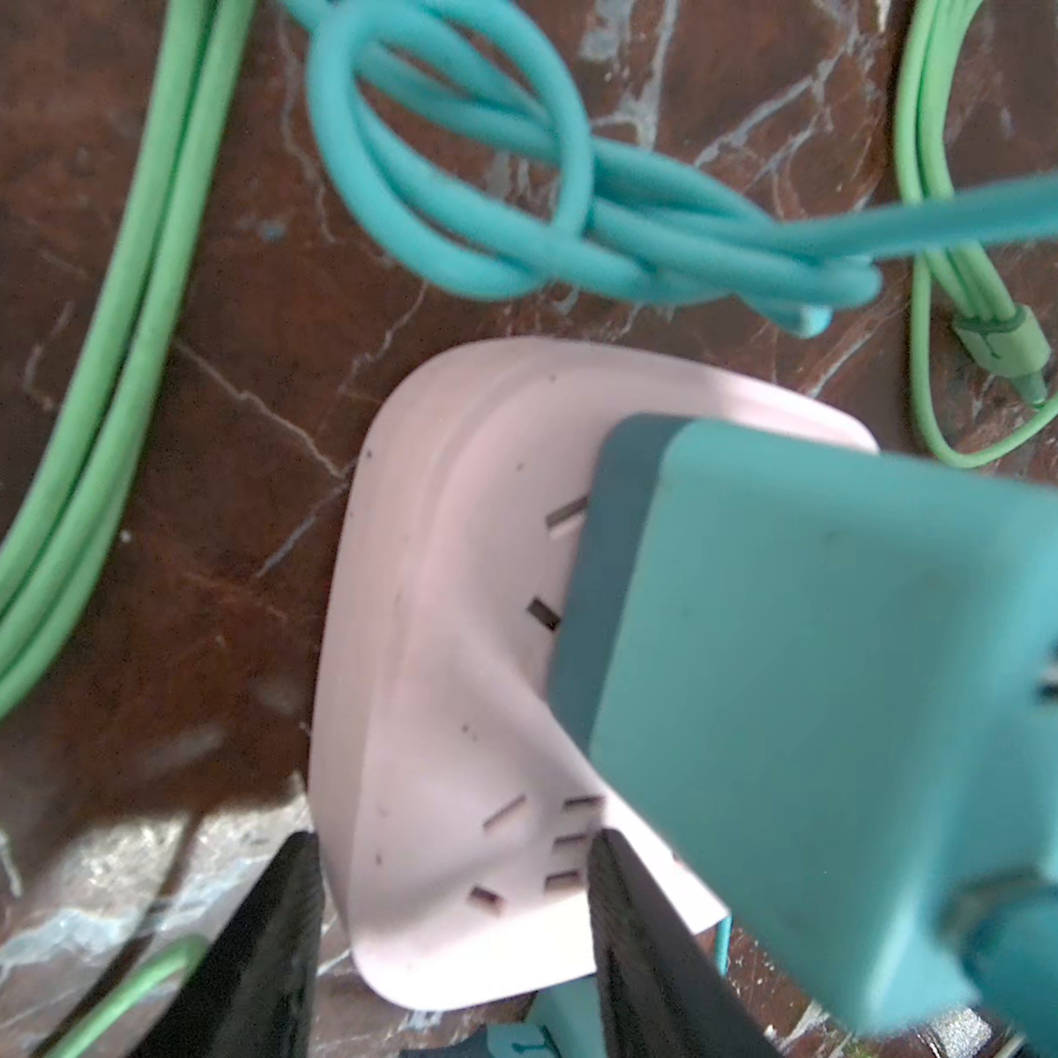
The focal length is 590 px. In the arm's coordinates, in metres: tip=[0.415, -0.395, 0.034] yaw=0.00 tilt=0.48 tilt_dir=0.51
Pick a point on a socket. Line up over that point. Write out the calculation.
Socket: pixel (458, 799)
Spot straight below the gripper: (451, 869)
Offset right in the picture ≈ -0.003 m
Offset up in the picture ≈ 0.018 m
Picture right, in the arm's axes = (cos(yaw), sin(yaw)) = (cos(0.00), sin(0.00)) = (1.000, 0.000)
Picture up, in the arm's axes = (-sin(yaw), cos(yaw)) = (0.000, 1.000)
Move = offset right × picture right + offset up × picture up = -0.003 × (1.000, 0.000) + 0.018 × (0.000, 1.000) = (-0.003, 0.018) m
New position = tip + move = (0.415, -0.395) + (-0.003, 0.018) = (0.412, -0.377) m
Distance to move = √((-0.003)² + 0.018²) = 0.018 m
Lined up to begin with (within 0.02 m)? 0.018 < 0.02, so yes
